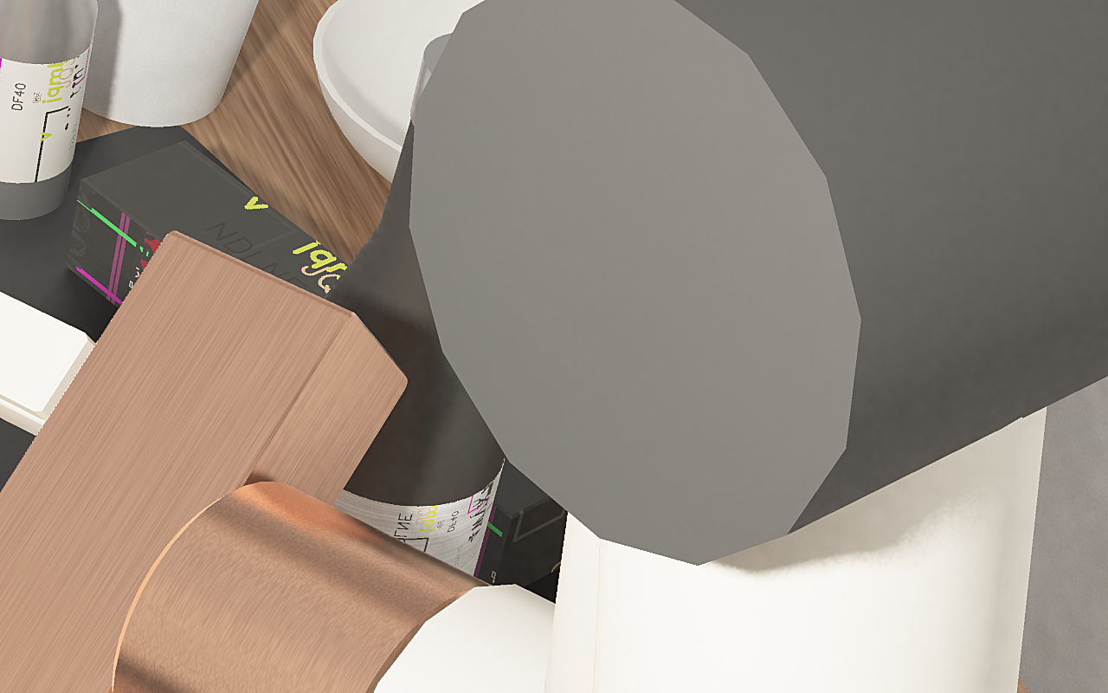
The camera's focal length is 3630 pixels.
Q1. What's the distance from my viewpoint to the point at column 486, row 501, in inches? No need to be exact.
A1. 37 inches

Q2. depth from camera for the point at column 79, row 315
Answer in inches. No need to be exact.
A2. 45 inches

Q3. Does the point at column 537, row 494 lie beyond 29 inches of the camera? Write 1 for yes and 0 for no.
A3. 1

Q4. Order the point at column 241, row 221 and the point at column 883, row 363 by distance to the camera: which is closest?
A4. the point at column 883, row 363

Q5. How long would a straight line from the point at column 537, row 494 to the point at column 883, row 363 be, in inches? No need to be exact.
A5. 21 inches

